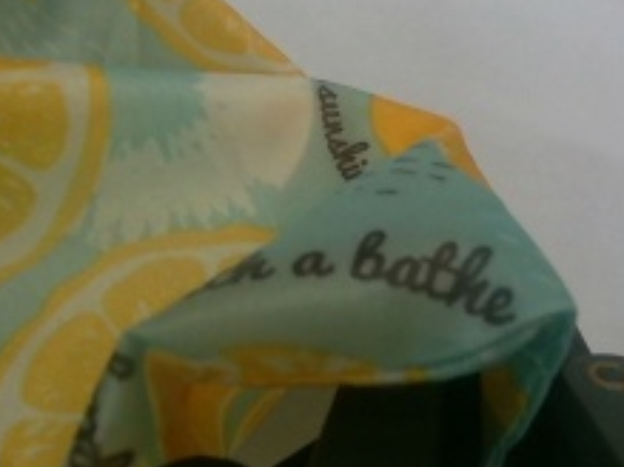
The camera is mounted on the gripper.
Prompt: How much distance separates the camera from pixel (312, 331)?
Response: 7.9 cm

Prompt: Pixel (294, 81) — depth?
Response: 17.2 cm

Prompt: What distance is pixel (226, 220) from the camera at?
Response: 16.7 cm

